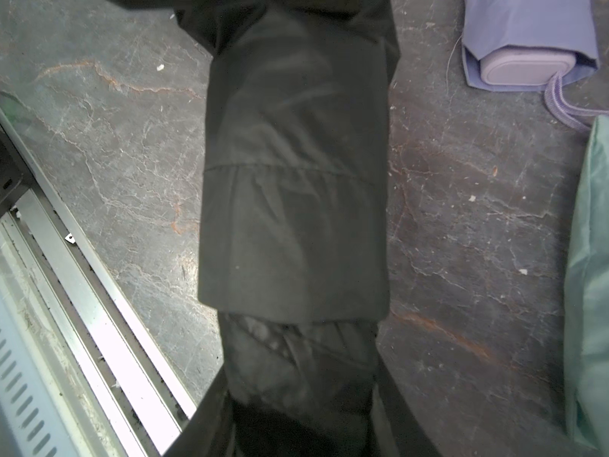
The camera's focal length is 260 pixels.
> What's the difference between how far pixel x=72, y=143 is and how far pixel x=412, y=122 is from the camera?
Around 4.3 cm, I think.
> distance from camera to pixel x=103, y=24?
It's 27.5 cm away.
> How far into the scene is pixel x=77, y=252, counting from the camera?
It's 22.6 cm away.
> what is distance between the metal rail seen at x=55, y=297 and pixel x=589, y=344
Close to 37.6 cm.
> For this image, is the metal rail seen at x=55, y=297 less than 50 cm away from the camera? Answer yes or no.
yes
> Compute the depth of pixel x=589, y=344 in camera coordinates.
14.1 cm, roughly.
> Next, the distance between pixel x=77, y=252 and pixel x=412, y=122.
approx 31.0 cm
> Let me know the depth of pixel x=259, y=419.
Looks like 6.4 cm.
